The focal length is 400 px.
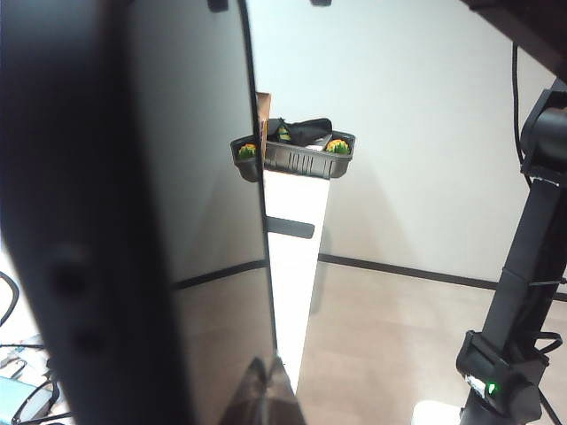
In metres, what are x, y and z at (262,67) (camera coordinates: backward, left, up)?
(-2.025, 0.143, 0.733)

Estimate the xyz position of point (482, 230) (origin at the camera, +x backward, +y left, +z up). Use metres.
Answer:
(-2.238, -1.059, -0.095)

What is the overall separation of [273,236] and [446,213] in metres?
1.528

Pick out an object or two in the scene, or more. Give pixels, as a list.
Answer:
- black phone (178,177)

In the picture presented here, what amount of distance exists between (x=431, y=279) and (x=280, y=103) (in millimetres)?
1367

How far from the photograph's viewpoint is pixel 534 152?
0.380 metres

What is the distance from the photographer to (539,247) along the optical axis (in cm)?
37.8

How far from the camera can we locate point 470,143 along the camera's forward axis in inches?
80.55

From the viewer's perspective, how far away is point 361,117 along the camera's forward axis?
2065 mm

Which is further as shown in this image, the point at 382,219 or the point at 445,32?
the point at 382,219

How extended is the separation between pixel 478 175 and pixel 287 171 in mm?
1144

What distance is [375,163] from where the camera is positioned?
2.164 meters

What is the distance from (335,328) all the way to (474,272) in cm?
99.7

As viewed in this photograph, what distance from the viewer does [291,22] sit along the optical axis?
1.919 meters

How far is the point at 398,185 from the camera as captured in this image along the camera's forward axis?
219.9 cm

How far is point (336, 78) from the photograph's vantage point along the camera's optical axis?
6.556 feet

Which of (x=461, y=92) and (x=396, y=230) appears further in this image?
(x=396, y=230)

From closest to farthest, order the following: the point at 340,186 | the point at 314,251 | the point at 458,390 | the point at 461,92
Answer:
1. the point at 314,251
2. the point at 458,390
3. the point at 461,92
4. the point at 340,186
